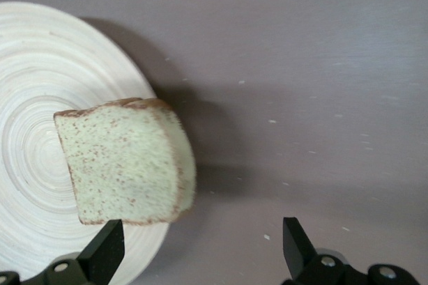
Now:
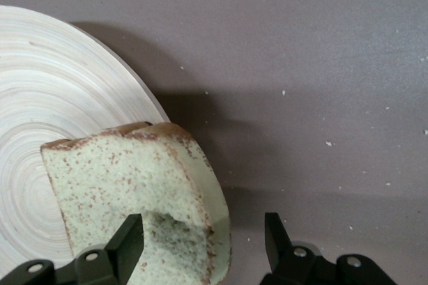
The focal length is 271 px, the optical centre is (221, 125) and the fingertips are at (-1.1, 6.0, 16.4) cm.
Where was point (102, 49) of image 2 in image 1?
[108, 42]
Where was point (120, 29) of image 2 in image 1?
[121, 26]
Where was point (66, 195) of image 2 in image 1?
[73, 152]
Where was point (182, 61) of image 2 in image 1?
[167, 54]
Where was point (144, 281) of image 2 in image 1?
[132, 213]
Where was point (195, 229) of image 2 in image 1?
[171, 171]
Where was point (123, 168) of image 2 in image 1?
[121, 130]
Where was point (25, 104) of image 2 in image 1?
[40, 80]
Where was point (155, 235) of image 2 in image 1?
[141, 178]
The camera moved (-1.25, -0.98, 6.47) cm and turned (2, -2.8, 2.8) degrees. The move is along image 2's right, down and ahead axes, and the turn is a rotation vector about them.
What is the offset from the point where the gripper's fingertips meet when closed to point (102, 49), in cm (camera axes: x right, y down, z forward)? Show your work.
Match in image 1: (108, 42)
Lens distortion: small, but the point shifts too little to triangulate reliably
Depth by eye ≈ 17.8 cm
Right of the camera = (x - centre x) · depth / focal length = (102 - 221) · 17.8 / 271 = -7.8 cm
Down from the camera = (y - centre y) · depth / focal length = (49 - 125) · 17.8 / 271 = -5.0 cm
Offset = (right, down, depth) - fingertips = (-7.8, -5.0, 17.8) - (-1.1, 6.0, 16.4) = (-6.7, -11.0, 1.4) cm
Would closing now pinch that exact spot? no
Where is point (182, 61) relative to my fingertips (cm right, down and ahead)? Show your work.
Match in image 1: (167, 54)
Lens distortion: small
Corrected for the turn = (167, 54) rotated by (-2, 2.8, -2.8) degrees = (178, 67)
Disparity in y = 67 - 61 = 6 px, too small to triangulate
Depth by eye ≈ 19.6 cm
Right of the camera = (x - centre x) · depth / focal length = (182 - 221) · 19.6 / 271 = -2.8 cm
Down from the camera = (y - centre y) · depth / focal length = (61 - 125) · 19.6 / 271 = -4.6 cm
Offset = (right, down, depth) - fingertips = (-2.8, -4.6, 19.6) - (-1.1, 6.0, 16.4) = (-1.7, -10.6, 3.2) cm
Would closing now pinch that exact spot? no
